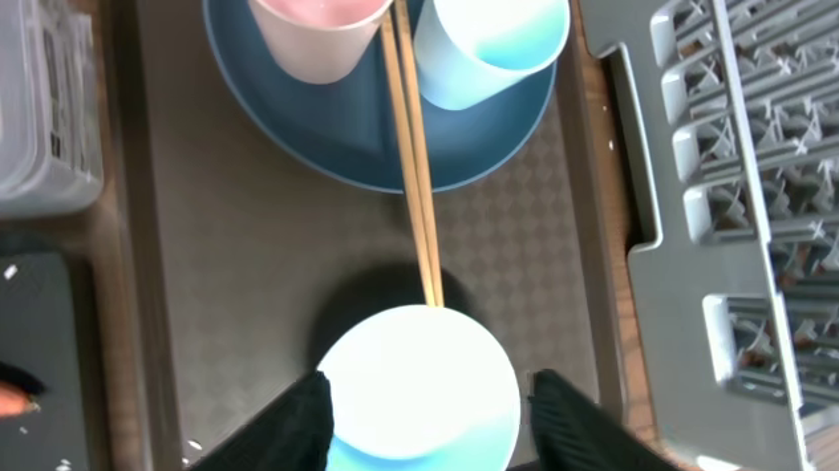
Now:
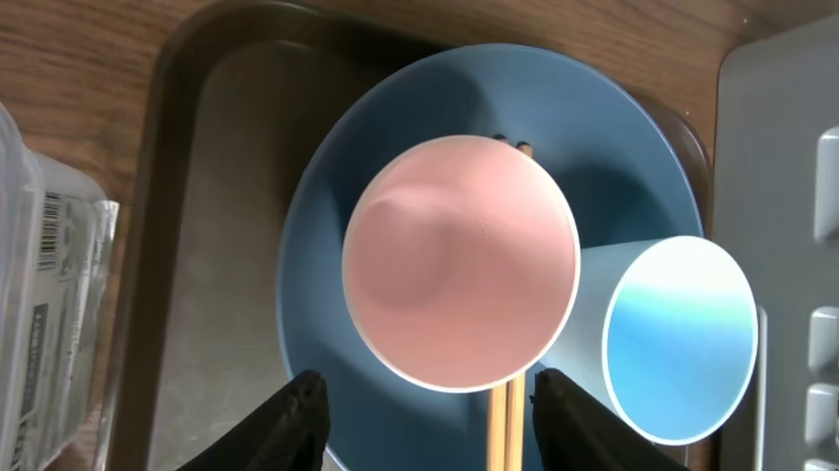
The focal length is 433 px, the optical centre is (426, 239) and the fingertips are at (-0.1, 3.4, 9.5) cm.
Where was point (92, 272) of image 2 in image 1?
[82, 59]
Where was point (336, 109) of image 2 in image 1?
out of view
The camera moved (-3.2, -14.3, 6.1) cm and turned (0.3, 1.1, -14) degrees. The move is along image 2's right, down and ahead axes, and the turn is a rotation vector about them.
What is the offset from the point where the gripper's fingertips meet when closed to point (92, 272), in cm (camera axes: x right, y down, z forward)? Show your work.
Same point in image 1: (82, 59)
Lens distortion: small
With the camera's turn undone = (82, 59) rotated by (-0.3, -1.1, 14) degrees = (124, -21)
Disparity in y = -21 - 272 = -293 px
Pixels from centre = -21 - 239 = -260 px
Depth = (focal length * move down - pixels from centre * move ahead) / disparity = (433 * (-14.3) - (-260) * 6.1) / (-293) = (-6191.9 - (-1586)) / (-293) = -4605.9 / (-293) = 15.7 cm
Right of the camera ≈ -12.3 cm
Down from the camera ≈ 1.2 cm
Offset = (right, down, depth) - fingertips = (-12.3, 1.2, 15.7) - (-0.1, 3.4, 9.5) = (-12.2, -2.2, 6.2) cm
Between the fingers? no
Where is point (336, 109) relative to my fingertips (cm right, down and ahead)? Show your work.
Same point in image 1: out of view, so can't triangulate
Depth ≈ 20.3 cm
Right of the camera = (x - centre x) * depth / focal length = (336 - 426) * 20.3 / 433 = -4.2 cm
Down from the camera = (y - centre y) * depth / focal length = (109 - 239) * 20.3 / 433 = -6.1 cm
Offset = (right, down, depth) - fingertips = (-4.2, -6.1, 20.3) - (-0.1, 3.4, 9.5) = (-4.1, -9.5, 10.8) cm
Between the fingers? no
